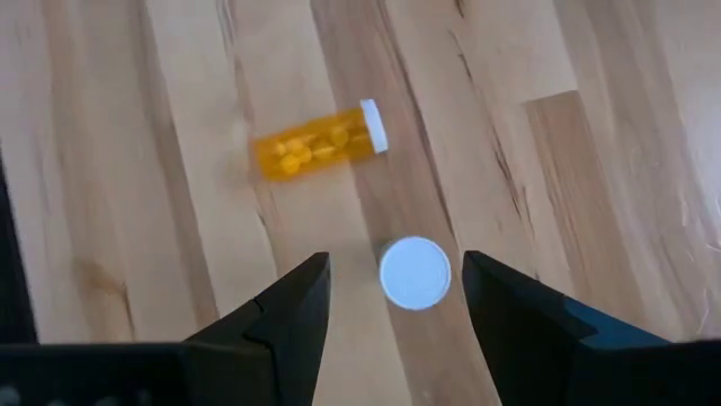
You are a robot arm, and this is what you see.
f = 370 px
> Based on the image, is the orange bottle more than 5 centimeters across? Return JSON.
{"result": false}
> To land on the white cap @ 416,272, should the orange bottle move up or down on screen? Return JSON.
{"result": "down"}
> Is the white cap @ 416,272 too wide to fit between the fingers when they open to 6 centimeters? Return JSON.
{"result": false}
